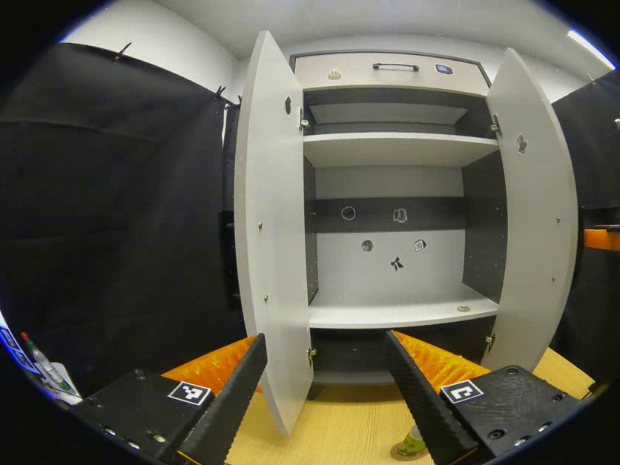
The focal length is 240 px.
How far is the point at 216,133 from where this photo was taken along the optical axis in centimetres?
105.5

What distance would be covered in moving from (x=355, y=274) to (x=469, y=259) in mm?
376

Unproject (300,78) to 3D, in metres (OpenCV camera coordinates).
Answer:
(-0.033, -0.423, 0.468)

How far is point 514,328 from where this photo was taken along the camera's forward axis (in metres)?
0.333

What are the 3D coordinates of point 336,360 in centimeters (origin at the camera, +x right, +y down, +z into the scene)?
(6.9, 42.9, 61.6)

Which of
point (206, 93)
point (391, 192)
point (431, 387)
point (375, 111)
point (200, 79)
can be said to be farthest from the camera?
point (200, 79)

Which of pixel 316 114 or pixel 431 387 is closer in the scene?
pixel 431 387

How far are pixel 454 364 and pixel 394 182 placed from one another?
0.678 metres

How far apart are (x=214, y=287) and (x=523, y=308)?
3.937ft

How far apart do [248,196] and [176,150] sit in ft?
2.805

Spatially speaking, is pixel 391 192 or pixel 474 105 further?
pixel 391 192

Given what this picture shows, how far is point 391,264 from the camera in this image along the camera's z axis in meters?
0.725

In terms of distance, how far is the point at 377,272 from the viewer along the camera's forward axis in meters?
0.736

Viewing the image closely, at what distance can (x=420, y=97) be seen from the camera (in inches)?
18.19

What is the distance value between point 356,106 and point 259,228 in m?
0.507

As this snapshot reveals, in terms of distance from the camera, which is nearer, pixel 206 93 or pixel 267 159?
pixel 267 159

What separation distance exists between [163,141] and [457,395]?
3.537 ft

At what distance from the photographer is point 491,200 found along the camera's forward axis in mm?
480

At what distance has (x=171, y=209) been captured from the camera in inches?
33.95

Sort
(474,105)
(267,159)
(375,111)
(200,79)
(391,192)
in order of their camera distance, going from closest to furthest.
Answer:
(267,159) < (474,105) < (375,111) < (391,192) < (200,79)

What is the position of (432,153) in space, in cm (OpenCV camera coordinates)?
(31.1, -23.5, 52.9)

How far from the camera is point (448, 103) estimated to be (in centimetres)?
46.6

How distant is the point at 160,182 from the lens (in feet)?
2.607
